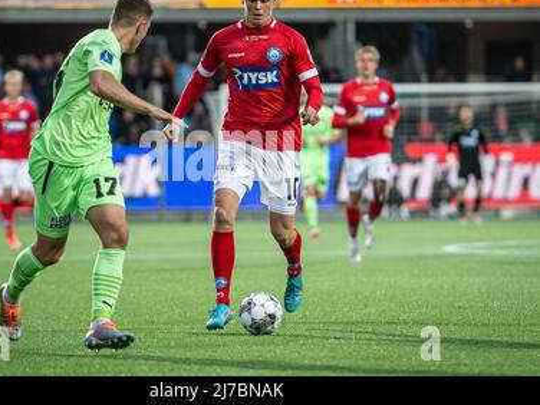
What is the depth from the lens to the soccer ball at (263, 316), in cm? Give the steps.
Edge pixels: (238, 313), (283, 313)
Physical size parallel to the image plane ≈ 29.1 cm
Apparent size = 283 − 238 = 45 px
Focal length ≈ 1370 px
Distance = focal length × physical size ÷ apparent size = 1370 × 29.1 ÷ 45 = 885.9 cm
